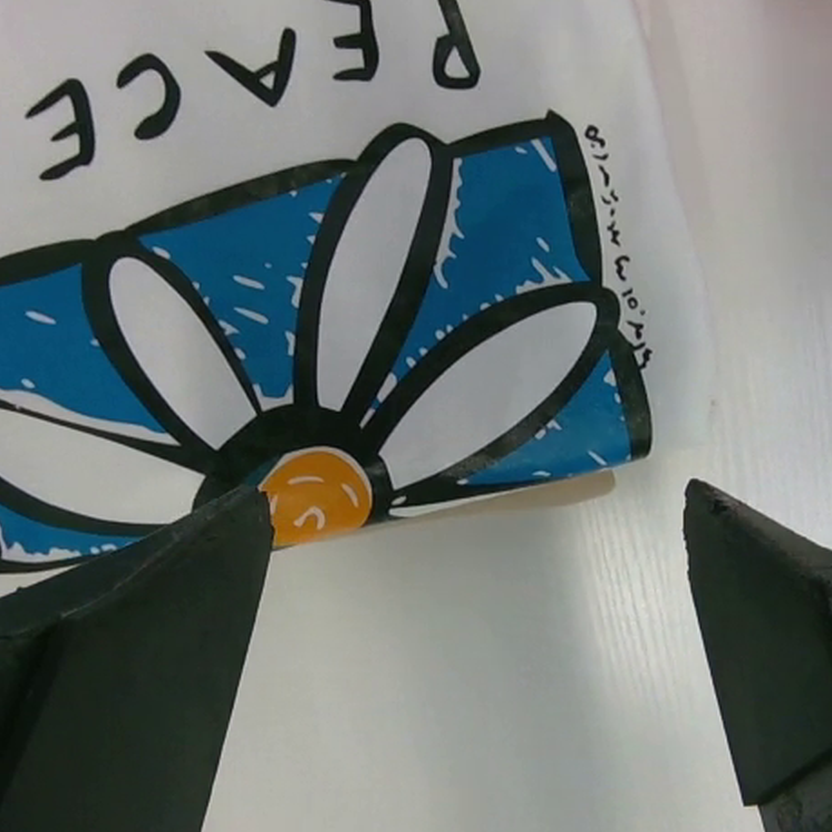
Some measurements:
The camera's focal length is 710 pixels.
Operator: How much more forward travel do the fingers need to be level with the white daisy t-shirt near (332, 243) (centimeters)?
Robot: 9.2 cm forward.
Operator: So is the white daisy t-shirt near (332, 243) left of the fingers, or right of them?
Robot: Confirmed: left.
